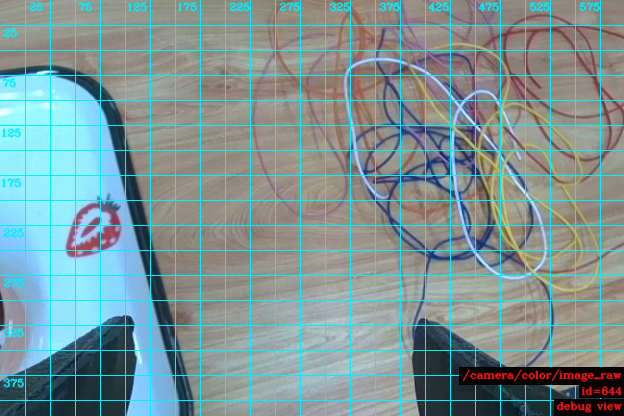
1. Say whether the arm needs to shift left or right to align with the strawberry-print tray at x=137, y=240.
Left, no doubt.
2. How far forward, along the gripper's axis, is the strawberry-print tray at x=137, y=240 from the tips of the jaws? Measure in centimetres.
It's 16.5 cm.
